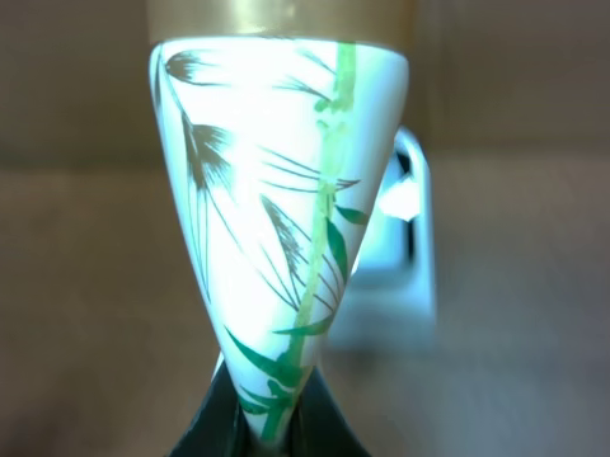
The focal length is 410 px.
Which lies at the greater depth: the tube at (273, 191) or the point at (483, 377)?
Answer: The point at (483, 377).
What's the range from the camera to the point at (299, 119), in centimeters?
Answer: About 6.3 cm.
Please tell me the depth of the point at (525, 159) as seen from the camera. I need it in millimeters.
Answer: About 324 mm.
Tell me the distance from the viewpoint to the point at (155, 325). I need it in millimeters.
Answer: About 329 mm.
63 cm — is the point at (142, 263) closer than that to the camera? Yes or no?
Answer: Yes.
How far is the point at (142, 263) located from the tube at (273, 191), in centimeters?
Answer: About 32.8 cm.
